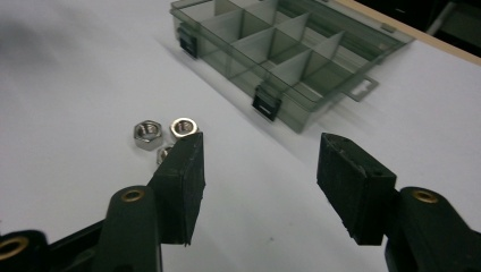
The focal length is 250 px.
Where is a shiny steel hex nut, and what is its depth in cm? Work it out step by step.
Pixel: (184, 127)
Edges: (172, 131), (194, 123)
Apparent size = √((194 − 172)² + (131 − 123)²) = 23 px
Real size ≈ 1.9 cm
Depth = focal length × real size ÷ apparent size = 250 × 1.9 ÷ 23 = 20.7 cm
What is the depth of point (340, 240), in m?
0.169
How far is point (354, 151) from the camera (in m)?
0.084
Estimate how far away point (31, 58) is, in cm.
24.9
